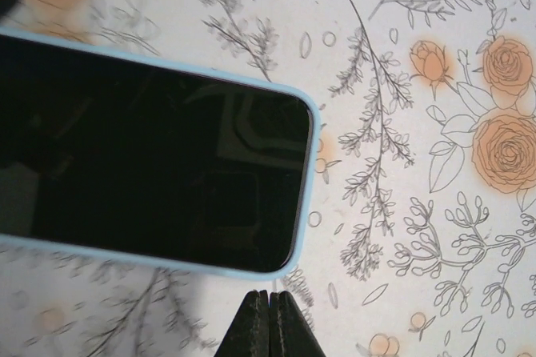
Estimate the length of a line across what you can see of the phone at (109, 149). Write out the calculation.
True size ≈ 8.0 cm
Edge pixels: (92, 254), (126, 53)
Apparent size = sqrt((126 - 92)^2 + (254 - 53)^2) = 204 px
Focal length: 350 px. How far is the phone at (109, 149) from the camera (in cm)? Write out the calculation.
Distance = focal length * true size / apparent size = 350 * 8.0 / 204 = 13.7 cm
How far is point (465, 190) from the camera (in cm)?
15.6
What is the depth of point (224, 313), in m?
0.140
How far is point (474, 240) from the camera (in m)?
0.155
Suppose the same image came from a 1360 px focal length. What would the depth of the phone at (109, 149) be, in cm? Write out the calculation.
Distance = focal length * true size / apparent size = 1360 * 8.0 / 204 = 53.3 cm
